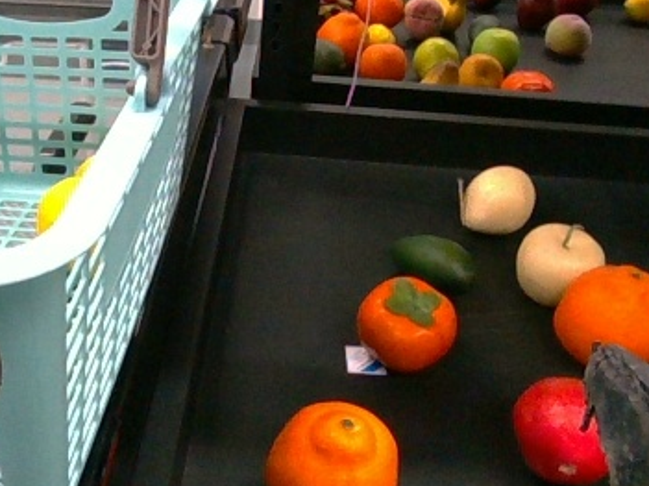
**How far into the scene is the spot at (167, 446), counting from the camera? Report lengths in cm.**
50.3

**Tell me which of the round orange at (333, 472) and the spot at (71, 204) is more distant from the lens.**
round orange at (333, 472)

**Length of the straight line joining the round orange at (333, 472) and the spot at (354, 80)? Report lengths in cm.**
61.8

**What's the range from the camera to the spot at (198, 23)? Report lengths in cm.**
37.3

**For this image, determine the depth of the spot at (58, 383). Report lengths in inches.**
10.5

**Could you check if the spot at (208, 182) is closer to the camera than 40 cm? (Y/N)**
N.

